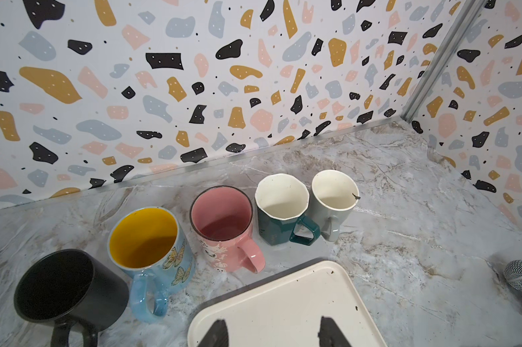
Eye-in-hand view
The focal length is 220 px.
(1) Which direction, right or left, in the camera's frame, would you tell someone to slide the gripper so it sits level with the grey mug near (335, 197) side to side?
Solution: right
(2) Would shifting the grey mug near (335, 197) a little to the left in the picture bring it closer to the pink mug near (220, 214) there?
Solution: yes
